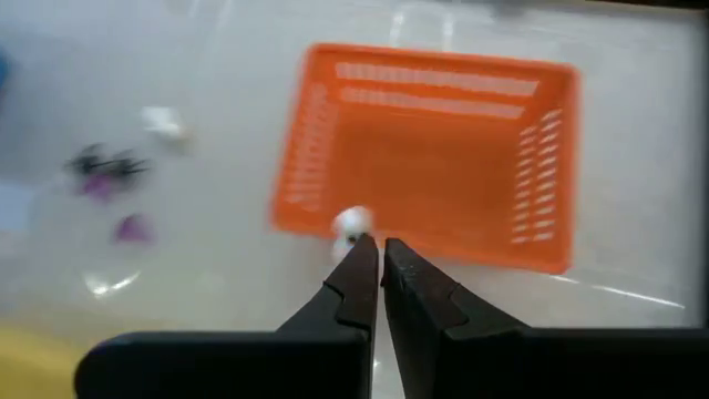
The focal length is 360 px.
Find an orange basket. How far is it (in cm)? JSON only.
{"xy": [434, 133], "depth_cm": 24.9}
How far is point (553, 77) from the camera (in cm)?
19.6
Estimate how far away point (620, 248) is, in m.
0.223
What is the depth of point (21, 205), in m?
0.278
